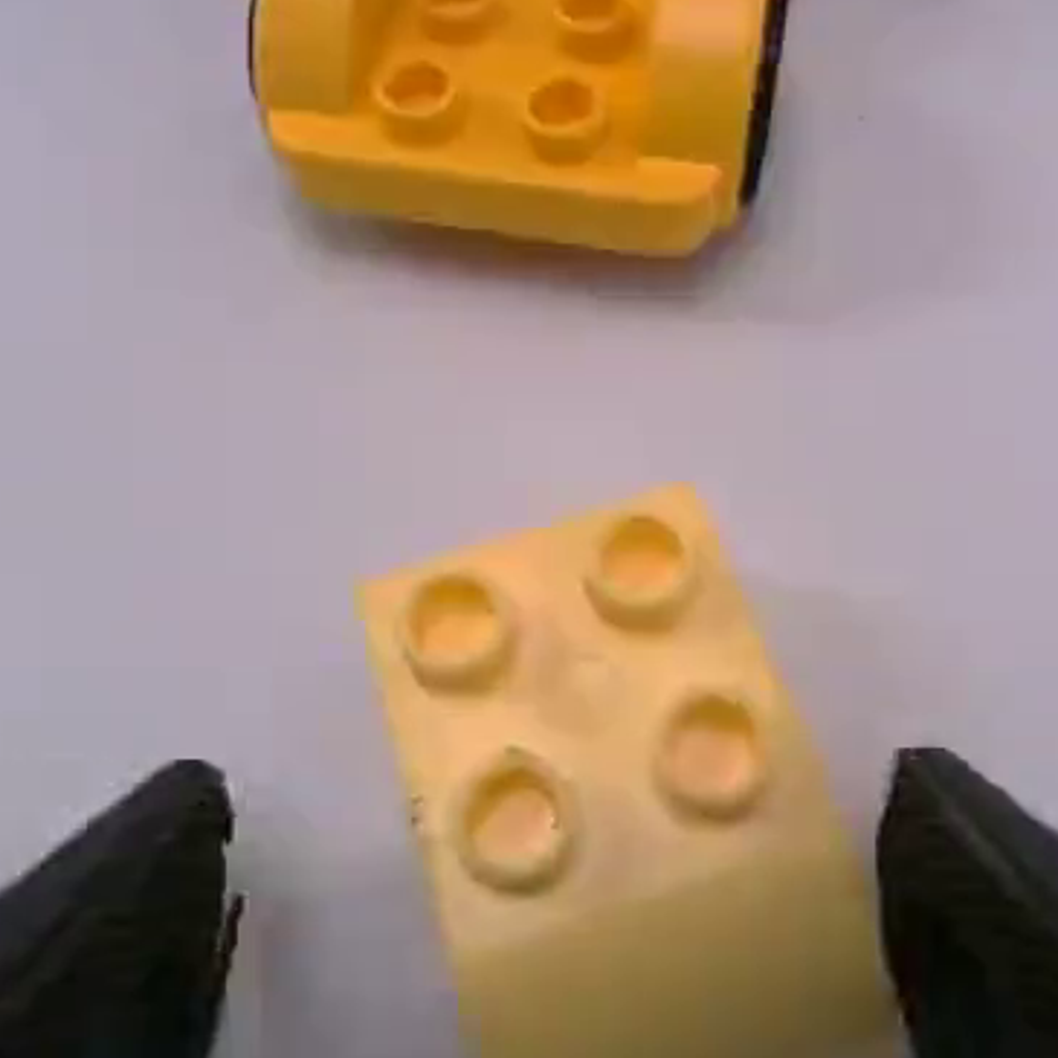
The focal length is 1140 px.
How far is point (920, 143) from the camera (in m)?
0.151
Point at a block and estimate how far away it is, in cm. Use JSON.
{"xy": [644, 865], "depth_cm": 8.3}
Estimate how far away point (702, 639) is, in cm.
9.2
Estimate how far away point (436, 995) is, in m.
0.102
